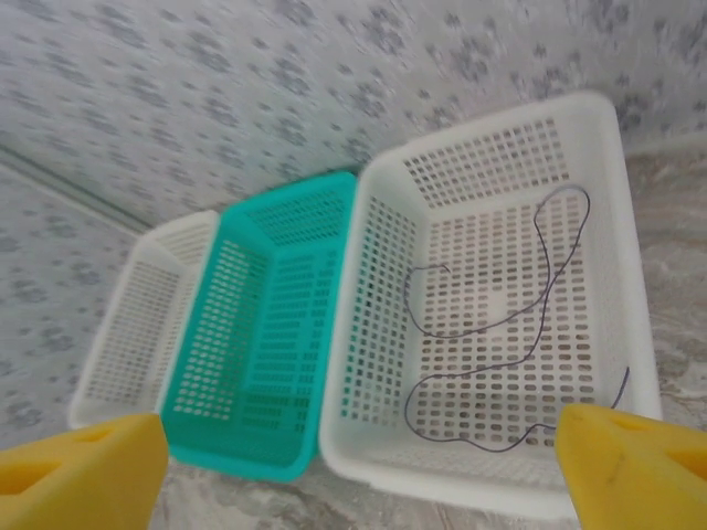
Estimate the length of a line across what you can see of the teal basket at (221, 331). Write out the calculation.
True size ≈ 36.0 cm
Edge pixels: (232, 473), (274, 189)
Apparent size = sqrt((274 - 232)^2 + (473 - 189)^2) = 287 px
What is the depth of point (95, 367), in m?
0.712
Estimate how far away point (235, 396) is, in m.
0.611
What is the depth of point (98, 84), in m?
0.505
